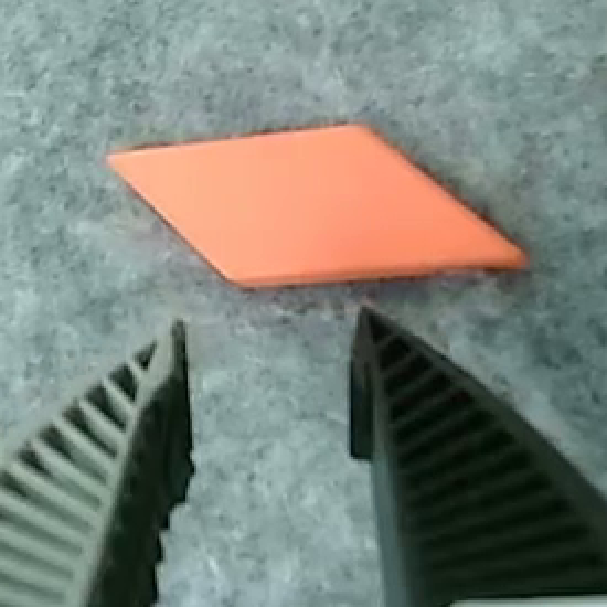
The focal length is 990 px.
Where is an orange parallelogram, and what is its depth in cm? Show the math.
Location: (314, 206)
Opposite edges: (311, 128), (322, 284)
Size in pixels = √((322 - 311)² + (284 - 128)²) = 156 px
Physical size ≈ 2.5 cm
Depth = focal length · physical size / size in pixels = 990 · 2.5 / 156 = 15.9 cm
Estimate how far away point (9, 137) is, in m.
0.187
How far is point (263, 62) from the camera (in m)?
0.174
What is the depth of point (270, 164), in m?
0.160
